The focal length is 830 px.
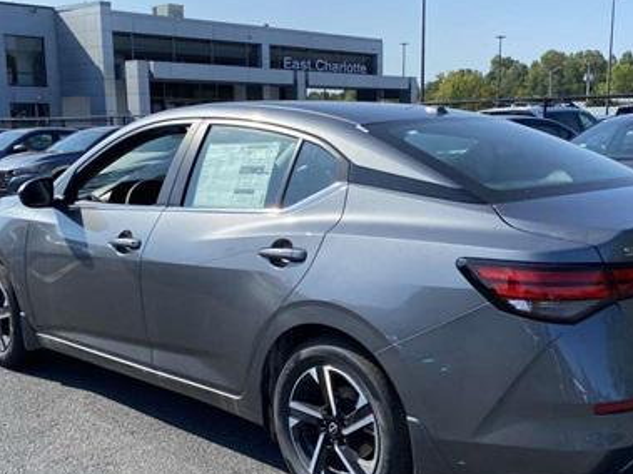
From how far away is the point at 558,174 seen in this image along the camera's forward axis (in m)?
3.60

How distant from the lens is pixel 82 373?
5.47 m

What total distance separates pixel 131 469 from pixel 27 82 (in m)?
49.9

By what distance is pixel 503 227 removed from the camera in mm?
2910

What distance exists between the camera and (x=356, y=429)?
10.8 feet

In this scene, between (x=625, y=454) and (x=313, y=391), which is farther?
(x=313, y=391)

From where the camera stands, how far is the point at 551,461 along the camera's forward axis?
2758 mm

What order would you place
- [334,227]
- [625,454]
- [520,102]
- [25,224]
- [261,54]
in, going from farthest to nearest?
[261,54], [520,102], [25,224], [334,227], [625,454]

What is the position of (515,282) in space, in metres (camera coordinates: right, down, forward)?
(0.67, 0.15, 2.76)

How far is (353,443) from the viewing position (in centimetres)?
337

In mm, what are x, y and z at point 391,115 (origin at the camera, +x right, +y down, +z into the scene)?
(350, -559, 3882)

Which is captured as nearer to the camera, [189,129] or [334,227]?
[334,227]

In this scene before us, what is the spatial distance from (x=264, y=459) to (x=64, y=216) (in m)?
1.83

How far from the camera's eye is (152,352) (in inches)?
164

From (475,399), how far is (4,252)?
3.46 metres

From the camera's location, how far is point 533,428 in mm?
2761

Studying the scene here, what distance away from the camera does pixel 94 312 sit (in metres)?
4.52

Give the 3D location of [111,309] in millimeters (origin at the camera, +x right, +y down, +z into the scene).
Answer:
(-1062, 380, 4395)

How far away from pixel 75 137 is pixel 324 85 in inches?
1793

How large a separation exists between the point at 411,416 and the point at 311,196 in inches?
41.4

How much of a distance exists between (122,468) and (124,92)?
48959 mm

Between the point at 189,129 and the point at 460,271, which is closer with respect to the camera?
the point at 460,271

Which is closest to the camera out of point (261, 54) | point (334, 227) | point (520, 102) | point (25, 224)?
point (334, 227)
